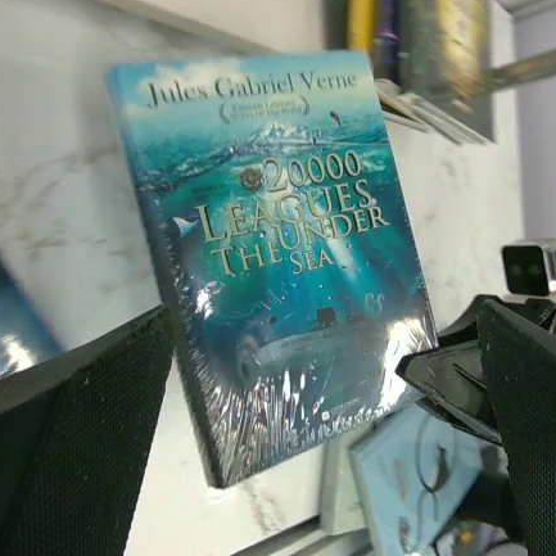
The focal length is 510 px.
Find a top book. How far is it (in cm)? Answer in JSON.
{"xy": [263, 170], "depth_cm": 27.9}
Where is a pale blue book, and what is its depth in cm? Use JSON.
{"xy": [417, 465], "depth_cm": 52.3}
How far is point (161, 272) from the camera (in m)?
0.250
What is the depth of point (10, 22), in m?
0.298
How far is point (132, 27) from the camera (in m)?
0.356
